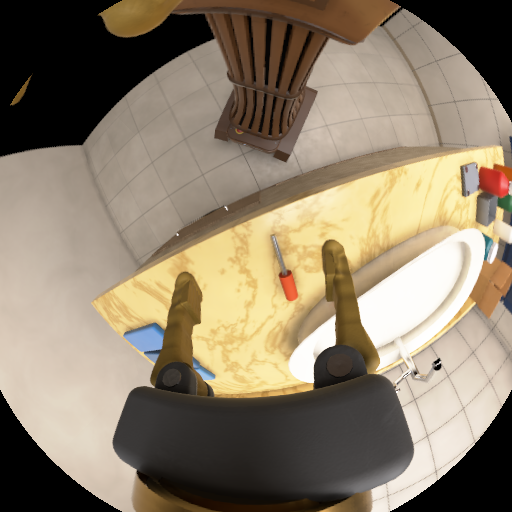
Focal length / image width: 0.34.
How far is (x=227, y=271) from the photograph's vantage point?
33.6cm

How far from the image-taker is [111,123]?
774 mm

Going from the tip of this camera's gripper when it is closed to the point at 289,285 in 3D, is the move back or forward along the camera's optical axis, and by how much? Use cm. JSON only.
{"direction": "forward", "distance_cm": 18.2}

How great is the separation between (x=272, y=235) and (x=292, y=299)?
0.136m

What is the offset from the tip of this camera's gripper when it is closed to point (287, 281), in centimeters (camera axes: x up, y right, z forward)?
(-3.5, 5.7, 17.7)

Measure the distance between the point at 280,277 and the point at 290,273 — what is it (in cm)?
2.0

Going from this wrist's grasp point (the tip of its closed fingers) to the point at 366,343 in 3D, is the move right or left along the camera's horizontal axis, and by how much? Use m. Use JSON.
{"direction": "right", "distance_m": 0.040}

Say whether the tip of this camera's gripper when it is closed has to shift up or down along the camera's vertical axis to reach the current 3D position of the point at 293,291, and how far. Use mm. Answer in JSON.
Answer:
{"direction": "down", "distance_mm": 56}

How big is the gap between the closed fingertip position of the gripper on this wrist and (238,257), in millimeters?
189

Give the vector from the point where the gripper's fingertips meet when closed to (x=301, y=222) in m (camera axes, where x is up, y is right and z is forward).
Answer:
(0.069, 0.077, 0.153)

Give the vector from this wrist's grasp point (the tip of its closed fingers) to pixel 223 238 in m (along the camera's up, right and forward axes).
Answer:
(0.043, -0.059, 0.170)

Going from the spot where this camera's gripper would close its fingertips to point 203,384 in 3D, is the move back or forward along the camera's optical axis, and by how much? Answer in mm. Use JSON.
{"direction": "back", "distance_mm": 75}

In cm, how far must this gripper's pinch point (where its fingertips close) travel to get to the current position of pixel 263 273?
20.2

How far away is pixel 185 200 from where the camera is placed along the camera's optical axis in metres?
1.115

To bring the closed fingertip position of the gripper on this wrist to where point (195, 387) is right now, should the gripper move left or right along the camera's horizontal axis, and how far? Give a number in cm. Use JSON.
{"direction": "left", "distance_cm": 2.5}

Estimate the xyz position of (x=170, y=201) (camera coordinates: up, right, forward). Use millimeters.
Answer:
(395, -620, 1116)

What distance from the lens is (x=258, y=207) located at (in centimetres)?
58.4

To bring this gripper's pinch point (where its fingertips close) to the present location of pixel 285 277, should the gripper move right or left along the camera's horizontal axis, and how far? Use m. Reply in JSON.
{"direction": "right", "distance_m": 0.052}

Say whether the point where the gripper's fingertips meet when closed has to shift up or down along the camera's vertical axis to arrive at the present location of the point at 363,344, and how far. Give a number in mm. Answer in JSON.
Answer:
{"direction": "down", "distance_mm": 21}
